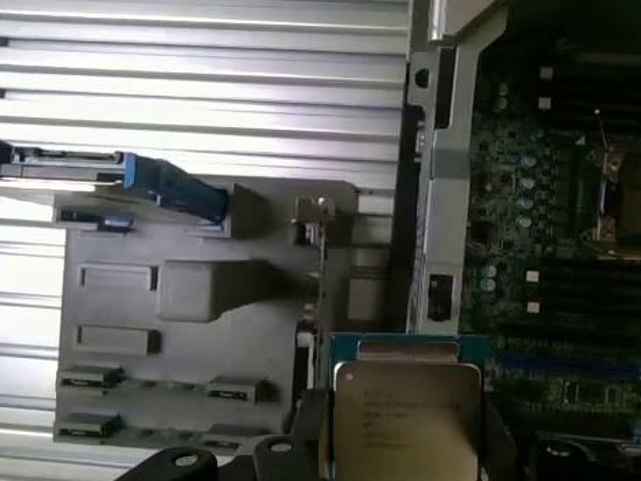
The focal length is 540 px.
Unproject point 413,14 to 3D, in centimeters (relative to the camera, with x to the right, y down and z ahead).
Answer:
(4.7, -11.5, 27.2)

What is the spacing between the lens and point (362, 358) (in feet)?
0.459

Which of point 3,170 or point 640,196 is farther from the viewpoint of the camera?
point 640,196

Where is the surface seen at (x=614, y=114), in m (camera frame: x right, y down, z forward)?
(0.202, -0.087, 0.357)

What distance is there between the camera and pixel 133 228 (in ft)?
1.359

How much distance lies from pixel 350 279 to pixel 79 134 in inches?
9.33

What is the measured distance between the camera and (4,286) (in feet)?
1.423

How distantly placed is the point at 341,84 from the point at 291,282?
0.151m

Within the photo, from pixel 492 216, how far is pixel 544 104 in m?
0.081

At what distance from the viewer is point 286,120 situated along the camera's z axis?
40.8 centimetres

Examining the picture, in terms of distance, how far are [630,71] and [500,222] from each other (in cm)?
13.7

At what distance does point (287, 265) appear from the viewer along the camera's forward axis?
0.394 meters

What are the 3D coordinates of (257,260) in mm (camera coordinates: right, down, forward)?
(-45, 15, 393)

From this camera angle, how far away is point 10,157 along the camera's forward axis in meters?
0.268

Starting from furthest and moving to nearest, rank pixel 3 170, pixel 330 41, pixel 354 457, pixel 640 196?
pixel 330 41 > pixel 640 196 > pixel 3 170 > pixel 354 457

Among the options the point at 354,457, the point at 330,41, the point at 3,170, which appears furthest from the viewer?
the point at 330,41

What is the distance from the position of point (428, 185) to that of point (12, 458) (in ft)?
1.303

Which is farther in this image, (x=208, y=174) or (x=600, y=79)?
(x=208, y=174)

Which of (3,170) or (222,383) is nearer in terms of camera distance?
(3,170)

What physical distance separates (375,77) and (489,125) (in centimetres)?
9.2

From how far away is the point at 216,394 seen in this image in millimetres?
381

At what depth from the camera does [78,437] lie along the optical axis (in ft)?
1.283

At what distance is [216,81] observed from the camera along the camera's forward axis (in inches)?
16.39
